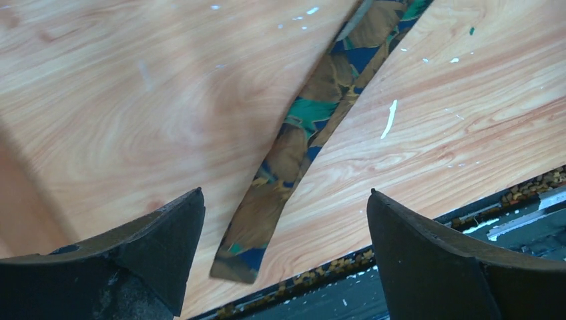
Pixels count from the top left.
Question: Does the woven necktie appear on the left or right relative to the tool tip? Tell me briefly.
Answer: Pretty sure it's right.

Question: gripper pushed 5.2 cm where it points... still short of the woven necktie? (Y/N)
Answer: Y.

